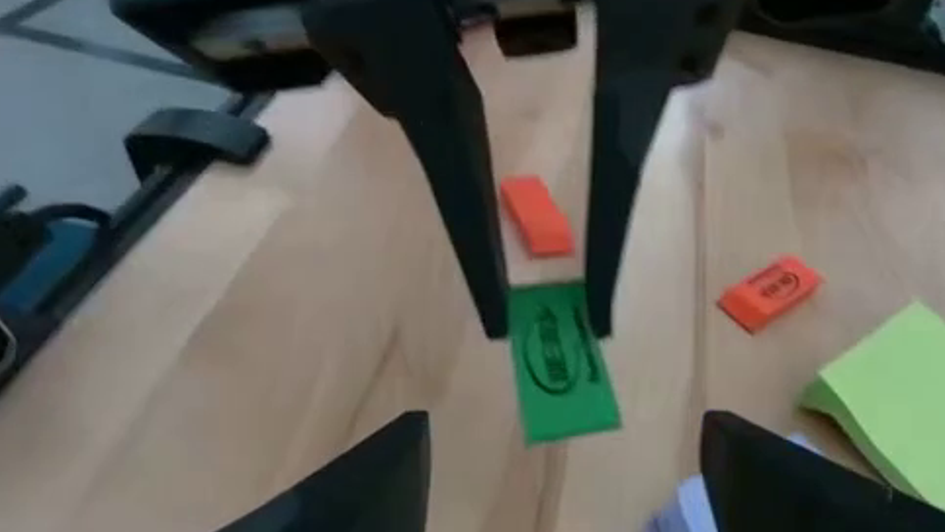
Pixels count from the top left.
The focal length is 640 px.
**Question:** Compute the distance along the gripper's forward axis from the finger tips to the red eraser near 533,212. Use centimeters.
**Answer:** 18.9cm

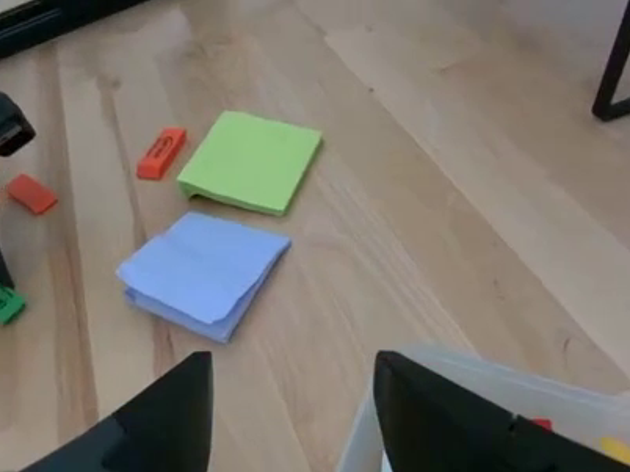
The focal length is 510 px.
**Question:** Compute the distance along the gripper's forward axis from the finger tips to the green eraser near 2,301. Use centimeters.
**Answer:** 20.3cm

